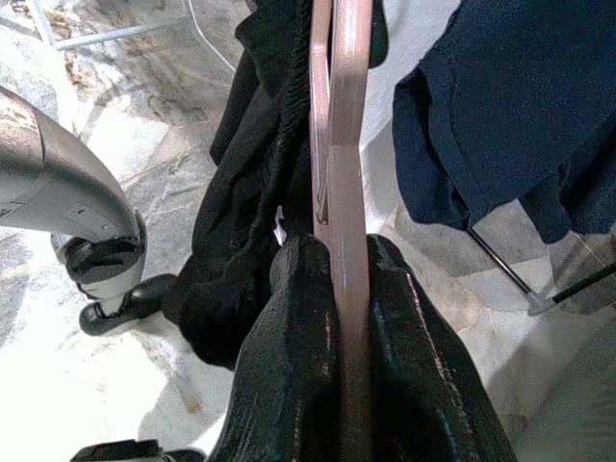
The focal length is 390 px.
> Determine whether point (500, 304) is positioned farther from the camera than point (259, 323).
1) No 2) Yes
2) Yes
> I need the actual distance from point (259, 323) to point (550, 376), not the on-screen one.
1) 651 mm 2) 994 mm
2) 994 mm
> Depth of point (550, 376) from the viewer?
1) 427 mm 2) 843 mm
2) 843 mm
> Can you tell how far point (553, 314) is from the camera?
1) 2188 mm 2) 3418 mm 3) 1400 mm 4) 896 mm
4) 896 mm
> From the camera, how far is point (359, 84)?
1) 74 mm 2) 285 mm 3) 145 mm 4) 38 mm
1) 74 mm
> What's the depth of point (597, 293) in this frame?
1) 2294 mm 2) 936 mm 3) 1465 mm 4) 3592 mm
2) 936 mm
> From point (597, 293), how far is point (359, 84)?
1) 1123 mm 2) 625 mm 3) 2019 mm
1) 1123 mm
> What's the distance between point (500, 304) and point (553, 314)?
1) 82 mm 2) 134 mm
2) 134 mm
